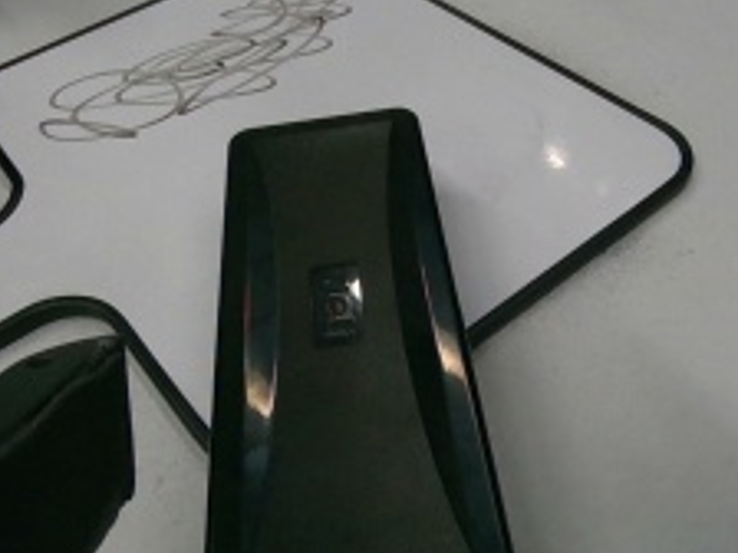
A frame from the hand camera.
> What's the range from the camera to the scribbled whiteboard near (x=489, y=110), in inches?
8.9 inches.
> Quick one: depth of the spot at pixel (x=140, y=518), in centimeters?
15.3 centimeters.
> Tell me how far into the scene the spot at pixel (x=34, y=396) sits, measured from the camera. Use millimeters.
74 millimeters.
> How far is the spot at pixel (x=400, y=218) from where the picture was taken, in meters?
0.159 meters.
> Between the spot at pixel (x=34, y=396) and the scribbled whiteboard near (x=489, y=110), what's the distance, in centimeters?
18.1 centimeters.
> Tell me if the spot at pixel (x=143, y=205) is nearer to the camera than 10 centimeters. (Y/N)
N.
